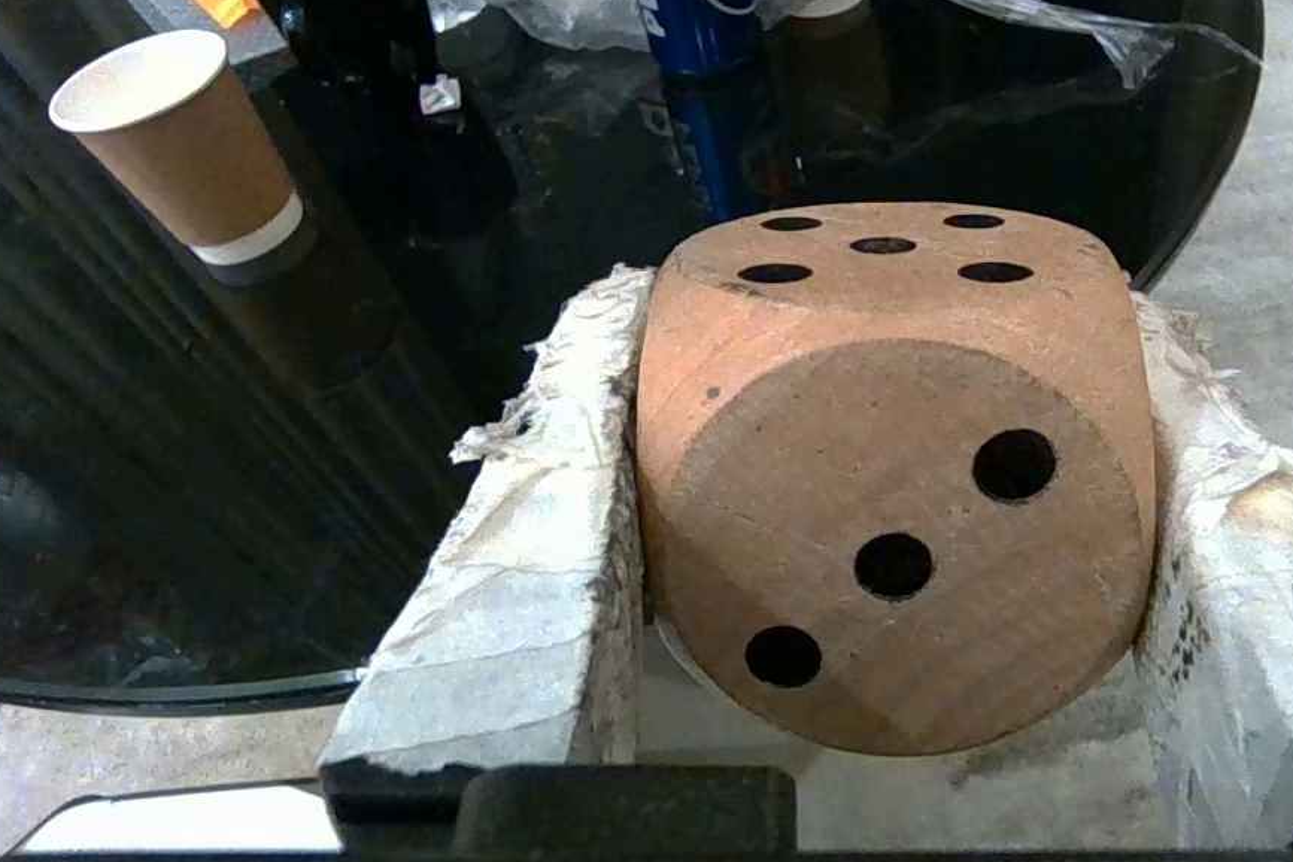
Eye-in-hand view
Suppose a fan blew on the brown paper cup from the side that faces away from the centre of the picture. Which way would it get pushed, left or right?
right
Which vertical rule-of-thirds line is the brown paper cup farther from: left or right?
right
